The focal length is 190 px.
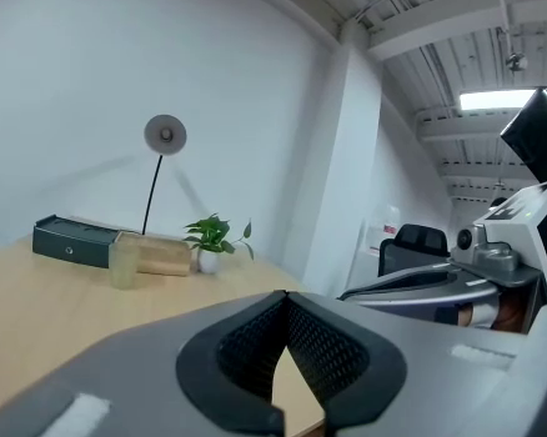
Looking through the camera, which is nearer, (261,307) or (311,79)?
(261,307)

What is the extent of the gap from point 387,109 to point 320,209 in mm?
1799

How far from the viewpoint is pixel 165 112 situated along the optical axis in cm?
80.6

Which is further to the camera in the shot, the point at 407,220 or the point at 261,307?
the point at 407,220

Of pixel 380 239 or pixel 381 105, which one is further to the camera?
pixel 381 105

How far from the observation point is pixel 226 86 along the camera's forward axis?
93.3cm

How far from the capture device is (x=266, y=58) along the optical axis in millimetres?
1010

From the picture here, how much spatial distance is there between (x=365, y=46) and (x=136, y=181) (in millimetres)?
2054

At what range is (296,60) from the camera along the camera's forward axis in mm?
1126

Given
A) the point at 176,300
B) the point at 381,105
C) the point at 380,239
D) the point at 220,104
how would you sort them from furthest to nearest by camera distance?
the point at 381,105
the point at 380,239
the point at 220,104
the point at 176,300

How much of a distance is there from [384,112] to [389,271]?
1.846 meters

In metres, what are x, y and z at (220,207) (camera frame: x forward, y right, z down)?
(1.054, -0.303, -0.059)

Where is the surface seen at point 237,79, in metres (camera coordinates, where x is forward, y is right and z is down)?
(0.956, -0.222, -0.832)

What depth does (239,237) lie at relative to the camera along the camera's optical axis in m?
1.144

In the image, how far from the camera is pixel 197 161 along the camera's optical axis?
94.7cm

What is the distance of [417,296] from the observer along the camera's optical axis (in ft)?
0.312

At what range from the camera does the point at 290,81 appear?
1.138 metres

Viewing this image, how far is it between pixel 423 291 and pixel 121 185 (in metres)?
1.084

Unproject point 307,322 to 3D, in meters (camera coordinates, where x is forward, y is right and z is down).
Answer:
(0.082, 0.016, 0.049)

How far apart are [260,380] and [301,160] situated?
4.385 feet

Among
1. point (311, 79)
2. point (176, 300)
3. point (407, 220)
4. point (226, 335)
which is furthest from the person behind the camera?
point (407, 220)

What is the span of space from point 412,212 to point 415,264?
2.173 metres

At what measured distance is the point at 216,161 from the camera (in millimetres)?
999
